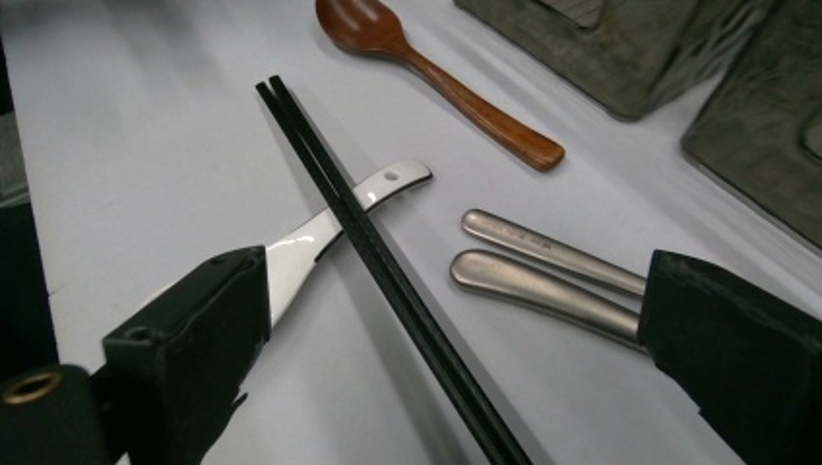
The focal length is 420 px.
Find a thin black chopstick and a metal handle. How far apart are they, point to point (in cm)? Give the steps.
Thin black chopstick: at (487, 425), depth ≈ 13.4 cm
Metal handle: at (487, 272), depth ≈ 16.2 cm
Difference across the image ≈ 4.7 cm
Depth difference = 16.2 - 13.4 = 2.8 cm
Distance = sqrt(difference across the image^2 + depth difference^2) = sqrt(4.7^2 + 2.8^2) = 5.5 cm
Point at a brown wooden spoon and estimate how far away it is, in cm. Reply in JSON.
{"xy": [361, 24], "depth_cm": 24.1}
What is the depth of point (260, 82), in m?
0.242
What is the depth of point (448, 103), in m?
0.221
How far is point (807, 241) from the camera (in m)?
0.162
